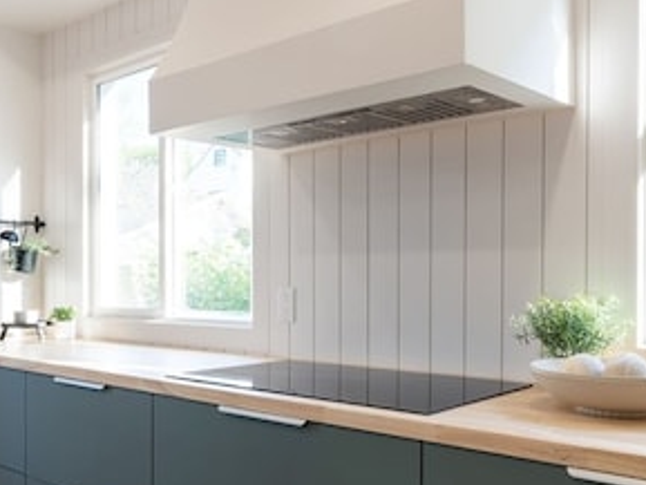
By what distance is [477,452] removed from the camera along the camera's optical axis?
1.37m

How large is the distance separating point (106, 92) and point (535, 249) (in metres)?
2.29

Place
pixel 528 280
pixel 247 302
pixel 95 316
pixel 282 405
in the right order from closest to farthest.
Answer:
pixel 282 405 < pixel 528 280 < pixel 247 302 < pixel 95 316

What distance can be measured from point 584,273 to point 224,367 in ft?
3.58

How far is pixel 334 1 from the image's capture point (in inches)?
73.3

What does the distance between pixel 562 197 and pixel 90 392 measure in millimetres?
1470

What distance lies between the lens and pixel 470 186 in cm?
215

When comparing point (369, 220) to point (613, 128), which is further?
point (369, 220)

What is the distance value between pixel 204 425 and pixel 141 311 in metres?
1.49

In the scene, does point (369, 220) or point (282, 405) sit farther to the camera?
point (369, 220)

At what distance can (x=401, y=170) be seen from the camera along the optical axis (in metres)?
2.29

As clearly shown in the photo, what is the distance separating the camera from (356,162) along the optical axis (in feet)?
7.90

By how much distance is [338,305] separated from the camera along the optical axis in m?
2.44

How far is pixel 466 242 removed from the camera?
7.03 feet

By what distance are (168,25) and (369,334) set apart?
162 cm

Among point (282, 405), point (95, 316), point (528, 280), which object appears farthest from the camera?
point (95, 316)

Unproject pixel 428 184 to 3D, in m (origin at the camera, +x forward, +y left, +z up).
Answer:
(2.23, -0.30, 0.17)

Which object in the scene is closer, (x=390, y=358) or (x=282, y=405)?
(x=282, y=405)

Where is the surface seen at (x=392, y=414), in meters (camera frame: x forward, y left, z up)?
(1.49, -0.14, -0.36)

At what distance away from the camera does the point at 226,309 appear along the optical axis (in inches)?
115

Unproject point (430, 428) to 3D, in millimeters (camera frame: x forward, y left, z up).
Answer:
(1429, -207, -366)

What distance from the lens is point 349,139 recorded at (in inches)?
94.6

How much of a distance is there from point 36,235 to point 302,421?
97.1 inches
